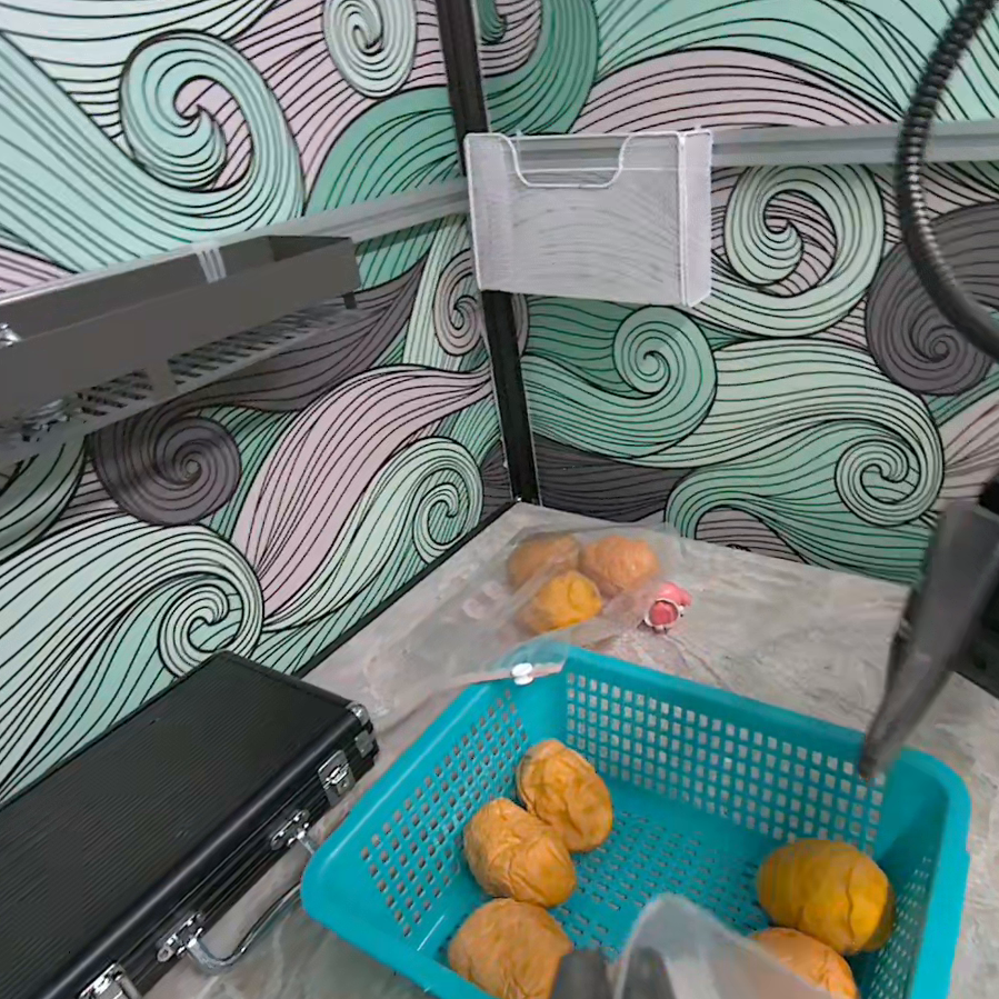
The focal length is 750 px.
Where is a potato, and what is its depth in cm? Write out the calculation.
Position in the image: (517, 850)
Opposite edges: (467, 824), (570, 895)
Size in the image = sqrt((570 - 467)^2 + (895 - 824)^2) = 125 px
True size: about 8.7 cm
Depth = focal length * true size / size in the image = 750 * 8.7 / 125 = 52.2 cm
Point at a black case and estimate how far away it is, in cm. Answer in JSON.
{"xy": [50, 910], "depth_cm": 50.5}
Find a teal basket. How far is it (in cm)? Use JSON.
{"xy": [731, 776], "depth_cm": 55.8}
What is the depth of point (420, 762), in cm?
52.7
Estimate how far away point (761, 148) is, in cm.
72.0
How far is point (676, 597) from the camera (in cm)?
78.8
